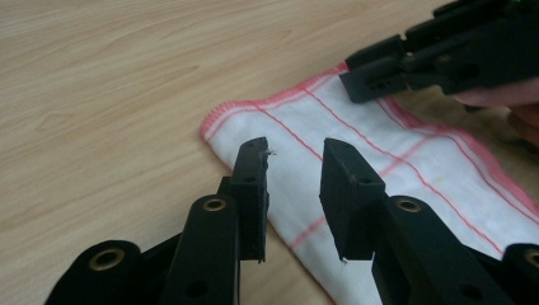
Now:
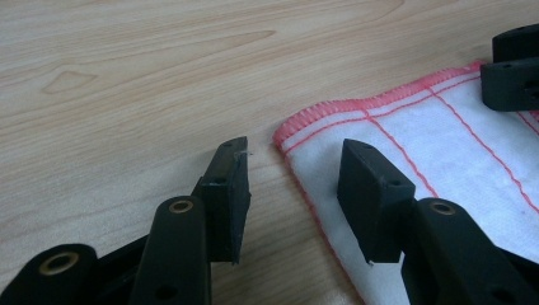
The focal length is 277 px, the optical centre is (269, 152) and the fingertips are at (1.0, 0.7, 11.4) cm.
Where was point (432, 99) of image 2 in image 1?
[307, 96]
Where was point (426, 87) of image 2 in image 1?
[302, 88]
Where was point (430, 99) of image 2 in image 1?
[305, 97]
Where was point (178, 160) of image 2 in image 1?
[138, 157]
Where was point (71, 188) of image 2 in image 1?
[67, 185]
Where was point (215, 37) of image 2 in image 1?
[155, 76]
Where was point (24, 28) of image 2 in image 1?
[16, 92]
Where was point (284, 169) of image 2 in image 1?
[209, 151]
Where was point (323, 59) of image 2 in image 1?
[234, 78]
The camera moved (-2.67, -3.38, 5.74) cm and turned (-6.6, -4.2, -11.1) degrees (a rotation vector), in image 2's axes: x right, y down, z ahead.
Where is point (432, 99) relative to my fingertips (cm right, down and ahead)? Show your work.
In image 1: (307, 96)
Lens distortion: small
Corrected for the turn = (307, 96) rotated by (6.6, 4.2, 11.1) degrees = (343, 72)
Parallax in x = 343 - 432 = -89 px
Pixels from centre = 343 - 269 = 74 px
Depth = (focal length · move right - pixels from centre · move ahead) / parallax = (277 · (-2.67) - 74 · 5.74) / (-89) = (-739.59 - 424.76) / (-89) = -1164.35 / (-89) = 13.1 cm
Right of the camera = (x - centre x) · depth / focal length = (432 - 269) · 13.1 / 277 = 7.7 cm
Down from the camera = (y - centre y) · depth / focal length = (99 - 152) · 13.1 / 277 = -2.5 cm
From the fingertips = (right, down, depth) - fingertips = (7.7, -2.5, 13.1) - (1.0, 0.7, 11.4) = (6.7, -3.2, 1.7) cm
Between the fingers? no
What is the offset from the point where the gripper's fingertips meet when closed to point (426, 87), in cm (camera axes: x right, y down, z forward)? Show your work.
In image 1: (302, 88)
Lens distortion: small
Corrected for the turn = (302, 88) rotated by (6.6, 4.2, 11.1) degrees = (340, 62)
Parallax in x = 340 - 426 = -86 px
Pixels from centre = 340 - 269 = 71 px
Depth = (focal length · move right - pixels from centre · move ahead) / parallax = (277 · (-2.67) - 71 · 5.74) / (-86) = (-739.59 - 407.54) / (-86) = -1147.13 / (-86) = 13.3 cm
Right of the camera = (x - centre x) · depth / focal length = (426 - 269) · 13.3 / 277 = 7.5 cm
Down from the camera = (y - centre y) · depth / focal length = (87 - 152) · 13.3 / 277 = -3.1 cm
From the fingertips = (right, down, depth) - fingertips = (7.5, -3.1, 13.3) - (1.0, 0.7, 11.4) = (6.5, -3.8, 1.9) cm
Between the fingers? no
